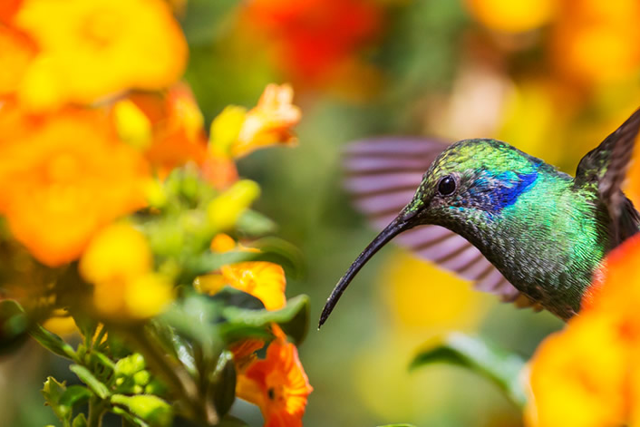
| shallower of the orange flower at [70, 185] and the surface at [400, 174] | orange flower at [70, 185] |
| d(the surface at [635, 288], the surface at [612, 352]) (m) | 0.01 |
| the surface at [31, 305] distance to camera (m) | 0.23 |
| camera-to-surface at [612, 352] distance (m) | 0.22 |
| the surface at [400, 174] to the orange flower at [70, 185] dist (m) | 0.08 |
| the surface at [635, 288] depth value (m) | 0.22 |
